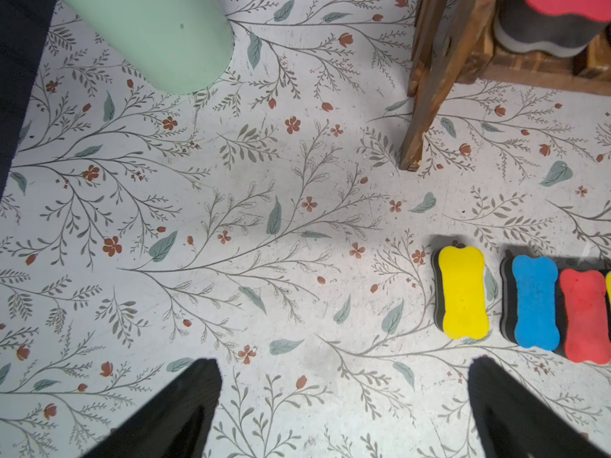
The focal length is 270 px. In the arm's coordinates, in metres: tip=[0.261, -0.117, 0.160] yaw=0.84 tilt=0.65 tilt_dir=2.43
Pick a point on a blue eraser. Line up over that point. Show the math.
Blue eraser: at (535, 273)
Going straight down, the gripper lands at: (342, 311)
Error right in the picture ≈ 0.163 m
Error up in the picture ≈ 0.032 m
Picture right, in the arm's axes = (cos(yaw), sin(yaw)) = (cos(0.84), sin(0.84)) = (0.667, 0.745)
Picture up, in the arm's axes = (-sin(yaw), cos(yaw)) = (-0.745, 0.667)
Move = error right · picture right + error up · picture up = 0.163 · (0.667, 0.745) + 0.032 · (-0.745, 0.667) = (0.085, 0.143) m
New position = tip + move = (0.261, -0.117) + (0.085, 0.143) = (0.346, 0.026) m
Length of the move = √(0.085² + 0.143²) = 0.166 m
Already lined up (within 0.02 m)? 0.166 ≥ 0.02, so no
